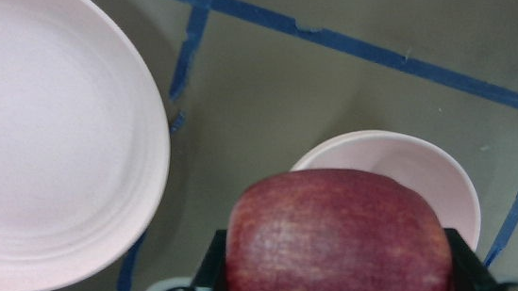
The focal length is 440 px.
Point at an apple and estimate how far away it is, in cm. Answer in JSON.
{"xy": [339, 256], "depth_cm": 12.2}
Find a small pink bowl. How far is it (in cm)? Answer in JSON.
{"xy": [410, 160], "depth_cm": 26.5}
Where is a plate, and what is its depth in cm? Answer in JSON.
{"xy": [81, 131], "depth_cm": 26.5}
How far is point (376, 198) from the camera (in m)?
0.137
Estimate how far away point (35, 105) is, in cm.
25.8
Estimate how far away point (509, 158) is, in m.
0.296
